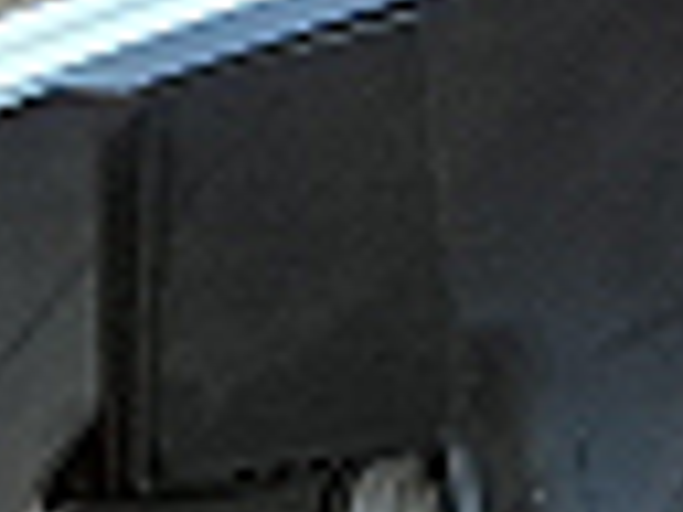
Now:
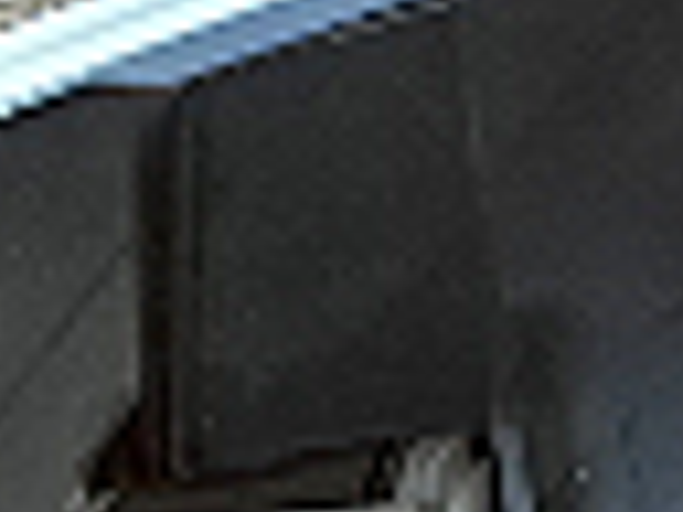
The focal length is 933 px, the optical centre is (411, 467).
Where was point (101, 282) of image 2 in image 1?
[59, 294]
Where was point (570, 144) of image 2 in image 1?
[530, 164]
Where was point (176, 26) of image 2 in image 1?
[150, 26]
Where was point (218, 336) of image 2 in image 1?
[180, 348]
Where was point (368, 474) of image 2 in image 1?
[325, 493]
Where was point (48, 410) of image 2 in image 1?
[6, 421]
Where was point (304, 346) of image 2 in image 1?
[264, 360]
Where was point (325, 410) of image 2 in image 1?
[285, 425]
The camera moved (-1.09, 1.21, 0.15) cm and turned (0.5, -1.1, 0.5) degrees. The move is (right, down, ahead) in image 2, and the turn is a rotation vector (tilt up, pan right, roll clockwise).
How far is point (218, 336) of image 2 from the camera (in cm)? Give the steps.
In image 1: (180, 348)
Lens distortion: small
Corrected for the turn = (180, 348) rotated by (-0.5, 1.1, -0.5) degrees = (198, 359)
Shift in y = 359 - 336 = 23 px
Pixels from centre = 359 - 467 = -108 px
Depth = (focal length * move down - pixels from centre * move ahead) / shift = (933 * 1.21 - (-108) * 0.15) / 23 = (1128.93 - (-16.2)) / 23 = 1145.13 / 23 = 49.8 cm
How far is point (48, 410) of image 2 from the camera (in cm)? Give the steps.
In image 1: (6, 421)
Lens distortion: small
Corrected for the turn = (6, 421) rotated by (-0.5, 1.1, -0.5) degrees = (27, 433)
Shift in y = 433 - 410 = 23 px
Pixels from centre = 433 - 467 = -34 px
Depth = (focal length * move down - pixels from centre * move ahead) / shift = (933 * 1.21 - (-34) * 0.15) / 23 = (1128.93 - (-5.1)) / 23 = 1134.03 / 23 = 49.3 cm
